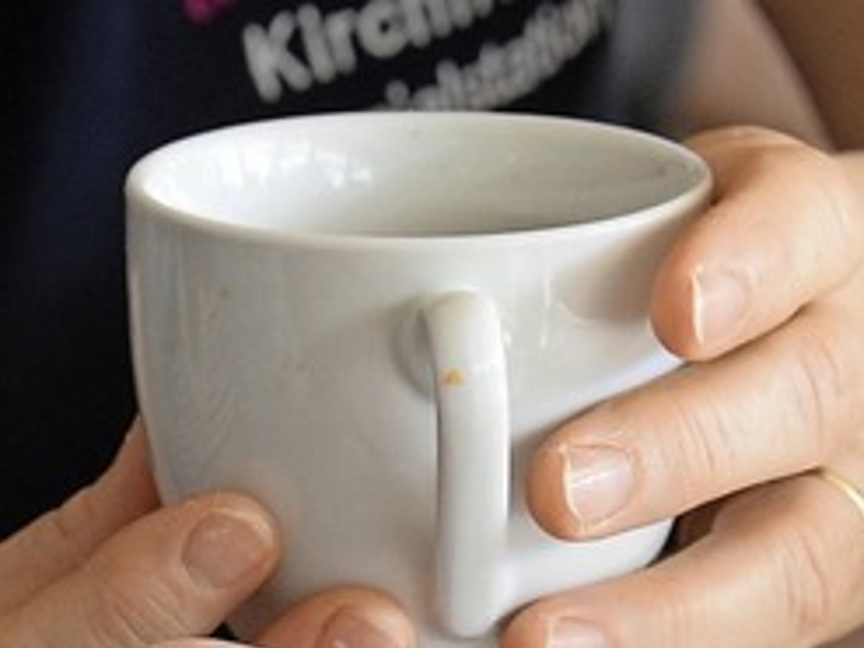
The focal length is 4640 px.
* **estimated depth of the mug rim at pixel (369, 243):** 64.5 cm.
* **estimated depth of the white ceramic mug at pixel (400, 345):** 65.0 cm.
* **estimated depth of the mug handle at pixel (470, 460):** 65.5 cm.
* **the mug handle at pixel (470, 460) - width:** 1.0 cm.
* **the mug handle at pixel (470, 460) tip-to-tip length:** 4.8 cm.
